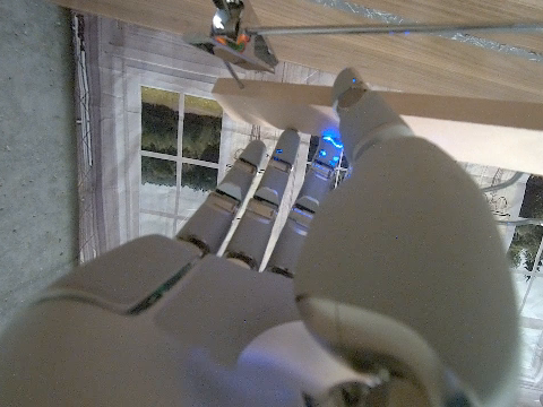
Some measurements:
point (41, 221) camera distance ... 60 centimetres
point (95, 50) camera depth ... 55 centimetres
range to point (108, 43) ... 54 centimetres
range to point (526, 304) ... 57 centimetres
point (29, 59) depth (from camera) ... 53 centimetres
